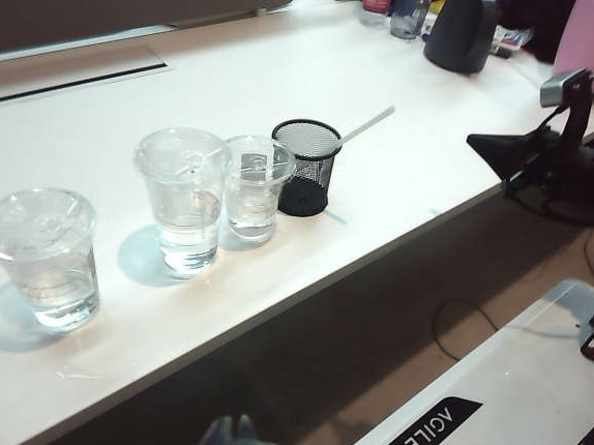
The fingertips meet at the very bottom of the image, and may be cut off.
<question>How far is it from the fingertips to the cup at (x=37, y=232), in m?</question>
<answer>Roughly 0.380 m.</answer>
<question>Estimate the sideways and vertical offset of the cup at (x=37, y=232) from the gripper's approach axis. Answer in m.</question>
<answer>Left 0.205 m; down 0.107 m.</answer>
